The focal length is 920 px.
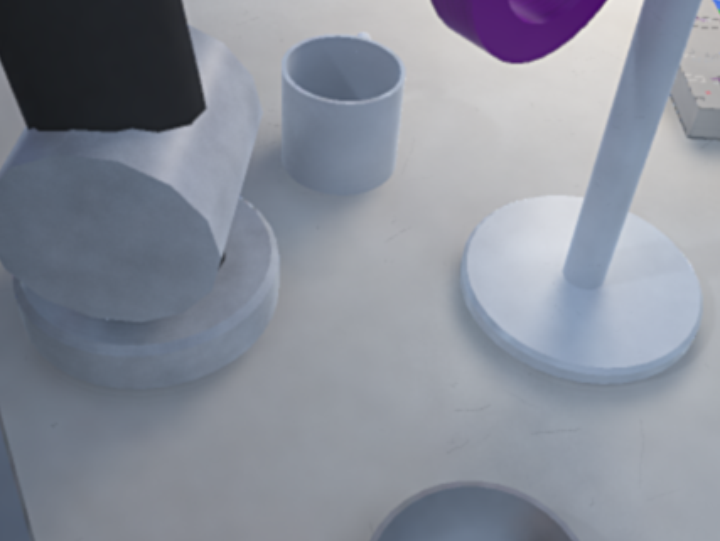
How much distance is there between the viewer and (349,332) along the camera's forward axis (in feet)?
1.77

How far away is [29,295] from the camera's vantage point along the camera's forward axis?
0.50m

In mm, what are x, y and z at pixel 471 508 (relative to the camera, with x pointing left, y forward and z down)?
(-54, 441, 114)

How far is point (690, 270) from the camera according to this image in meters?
0.57

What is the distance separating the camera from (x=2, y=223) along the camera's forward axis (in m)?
0.44

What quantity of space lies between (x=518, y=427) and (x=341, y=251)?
0.16m

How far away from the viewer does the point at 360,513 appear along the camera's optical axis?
0.46 meters

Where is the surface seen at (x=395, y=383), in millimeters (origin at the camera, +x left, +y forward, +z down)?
(-20, 514, 63)

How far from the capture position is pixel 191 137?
1.429 feet

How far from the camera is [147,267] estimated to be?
44.9 cm

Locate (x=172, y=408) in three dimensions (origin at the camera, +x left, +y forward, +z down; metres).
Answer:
(0.097, 0.497, 0.072)

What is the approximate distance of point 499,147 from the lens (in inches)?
26.35

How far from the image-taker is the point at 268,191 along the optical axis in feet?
2.03
